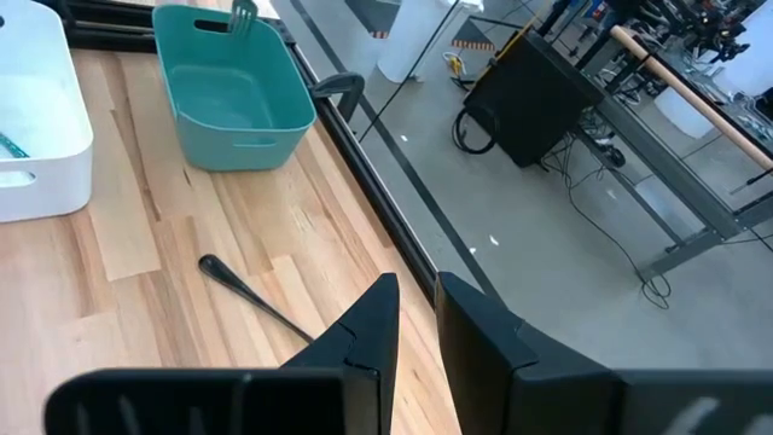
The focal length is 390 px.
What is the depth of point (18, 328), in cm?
28.4
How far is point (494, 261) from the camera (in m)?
1.85
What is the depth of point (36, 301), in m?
0.30
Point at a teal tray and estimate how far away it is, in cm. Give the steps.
Pixel: (239, 100)
Edges: (170, 98), (296, 68)
Span in the image = √((296 − 170)² + (98 − 68)²) = 130 px
Actual span ≈ 15.9 cm
Distance from the camera = focal length × actual span / span in the image = 390 × 15.9 / 130 = 47.7 cm
